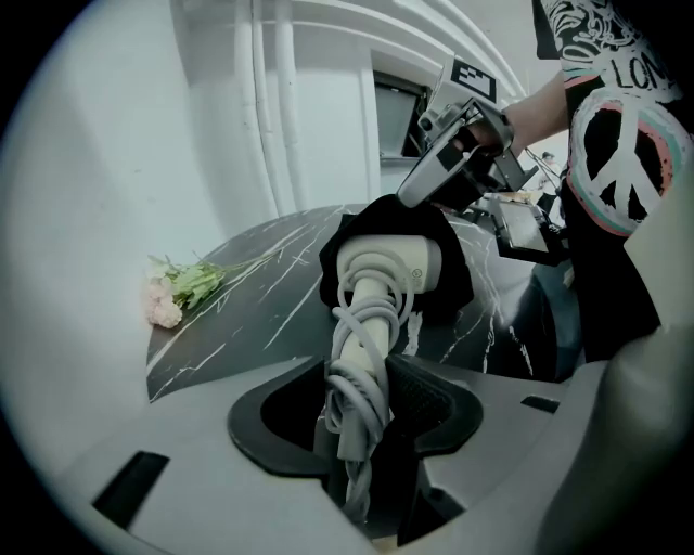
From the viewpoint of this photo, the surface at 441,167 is 12.1 centimetres away.
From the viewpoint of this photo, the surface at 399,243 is 15.1 centimetres away.
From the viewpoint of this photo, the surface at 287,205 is 76.9 centimetres away.
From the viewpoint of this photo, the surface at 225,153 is 59.6 centimetres away.
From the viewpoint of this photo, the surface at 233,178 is 67.7 centimetres away.
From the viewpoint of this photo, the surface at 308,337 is 17.0 centimetres away.
